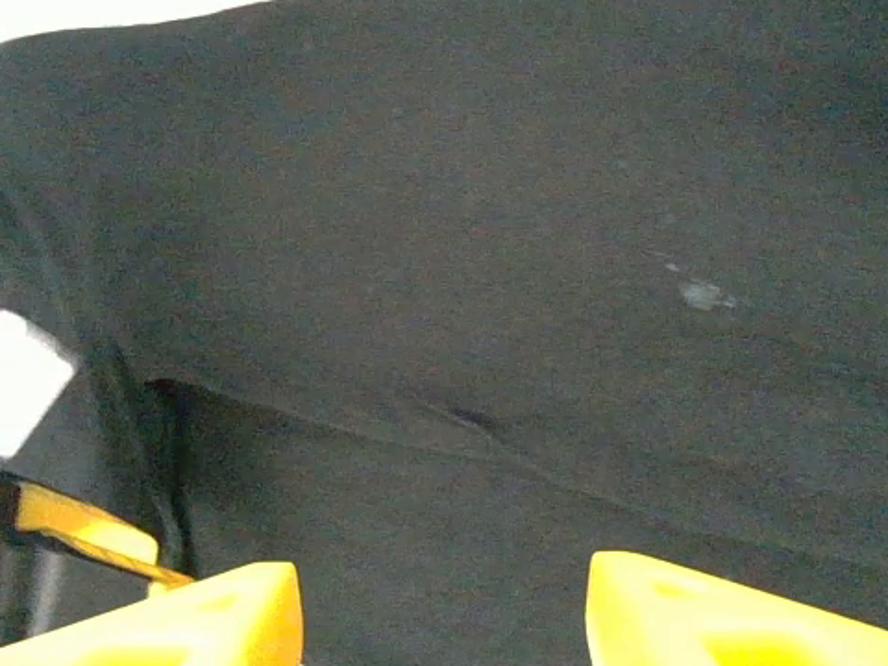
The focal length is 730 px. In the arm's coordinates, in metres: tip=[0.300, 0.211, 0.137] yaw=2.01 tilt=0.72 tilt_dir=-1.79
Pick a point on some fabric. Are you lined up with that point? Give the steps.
Fabric: pixel (500, 274)
Where the gripper would land if lowered straight down: (699, 435)
Error right in the image ≈ -0.059 m
Error up in the image ≈ 0.044 m
Image right, in the arm's axes = (cos(yaw), sin(yaw)) = (cos(2.01), sin(2.01)) = (-0.425, 0.905)
Image up, in the arm's axes = (-sin(yaw), cos(yaw)) = (-0.905, -0.425)
Move = error right × image right + error up × image up = -0.059 × (-0.425, 0.905) + 0.044 × (-0.905, -0.425) = (-0.015, -0.072) m
Target = tip + move = (0.300, 0.211) + (-0.015, -0.072) = (0.285, 0.139) m
Distance to move = √((-0.015)² + (-0.072)²) = 0.074 m
Lined up (within 0.02 m)? 0.074 ≥ 0.02, so no
